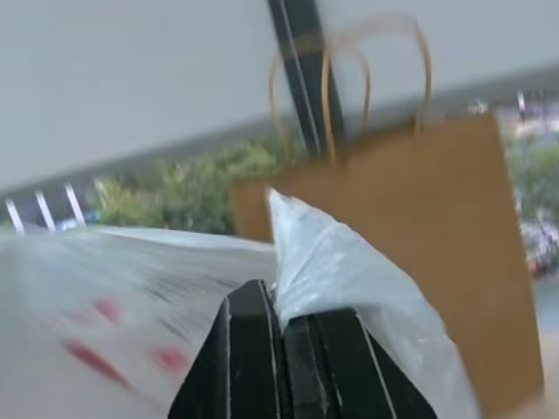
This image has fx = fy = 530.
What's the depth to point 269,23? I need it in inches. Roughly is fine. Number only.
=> 27
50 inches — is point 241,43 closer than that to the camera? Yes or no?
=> yes
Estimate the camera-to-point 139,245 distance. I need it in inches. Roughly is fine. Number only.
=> 6
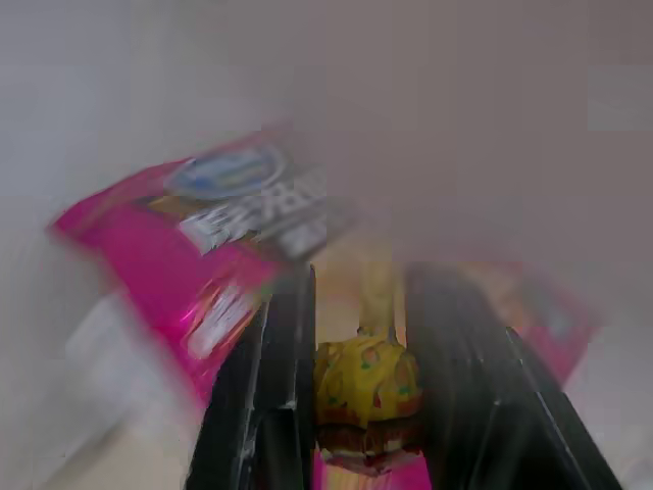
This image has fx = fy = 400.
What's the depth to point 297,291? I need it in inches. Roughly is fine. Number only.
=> 3
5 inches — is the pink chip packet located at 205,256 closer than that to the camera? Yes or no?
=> no
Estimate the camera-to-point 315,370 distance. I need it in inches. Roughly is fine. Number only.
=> 3
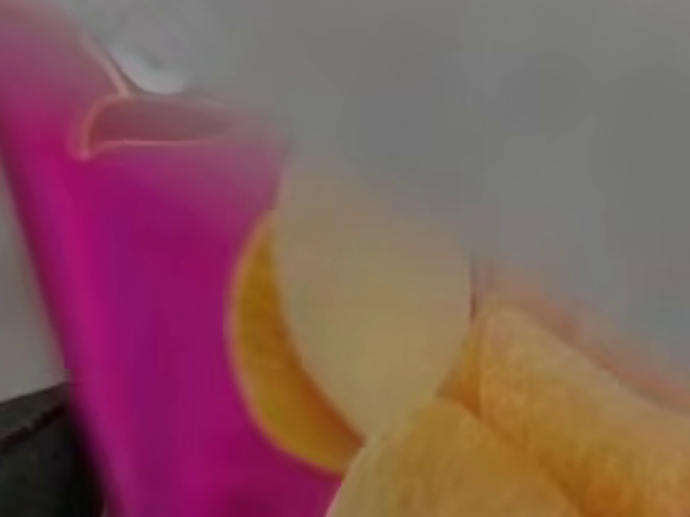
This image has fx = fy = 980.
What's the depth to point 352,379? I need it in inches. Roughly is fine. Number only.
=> 4
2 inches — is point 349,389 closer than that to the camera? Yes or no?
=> no
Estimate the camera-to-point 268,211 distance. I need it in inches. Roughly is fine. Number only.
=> 4
